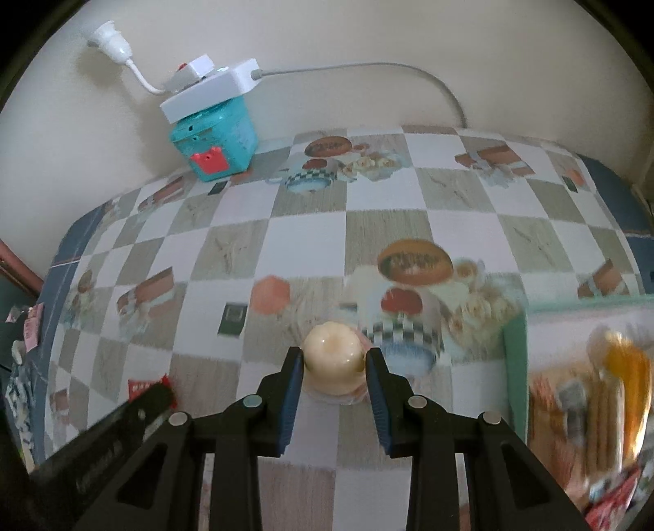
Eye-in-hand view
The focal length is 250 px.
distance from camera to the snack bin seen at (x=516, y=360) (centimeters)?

Approximately 11.0 cm

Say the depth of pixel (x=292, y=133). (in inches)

Approximately 11.0 in

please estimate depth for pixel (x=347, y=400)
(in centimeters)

Approximately 13.0 cm

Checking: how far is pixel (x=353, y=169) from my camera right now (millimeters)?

Approximately 227 mm

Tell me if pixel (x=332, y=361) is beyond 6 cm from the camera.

Yes

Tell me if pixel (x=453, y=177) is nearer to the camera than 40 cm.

Yes

